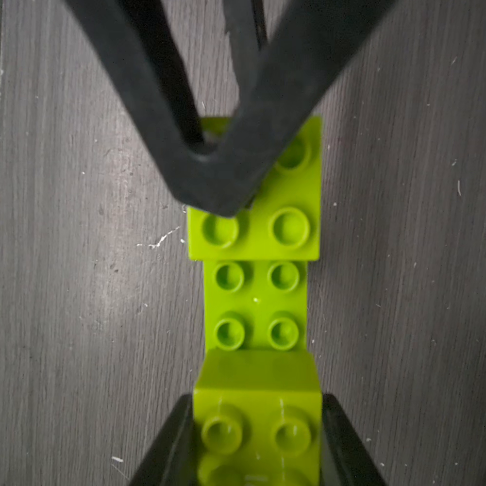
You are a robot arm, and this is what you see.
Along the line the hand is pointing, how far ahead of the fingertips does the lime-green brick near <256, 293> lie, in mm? About 14 mm.
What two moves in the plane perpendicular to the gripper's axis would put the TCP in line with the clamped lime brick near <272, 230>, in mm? Right by 1 mm, up by 52 mm.
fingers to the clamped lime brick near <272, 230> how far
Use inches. About 2 in.
